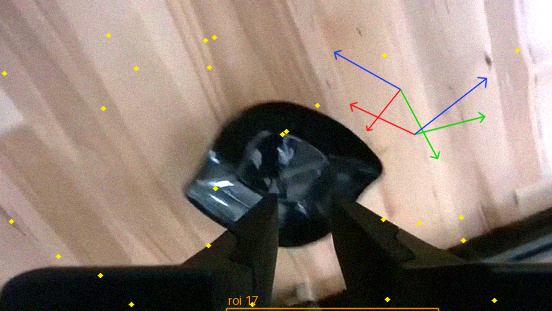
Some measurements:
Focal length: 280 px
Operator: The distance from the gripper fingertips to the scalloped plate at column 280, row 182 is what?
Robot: 6.4 centimeters
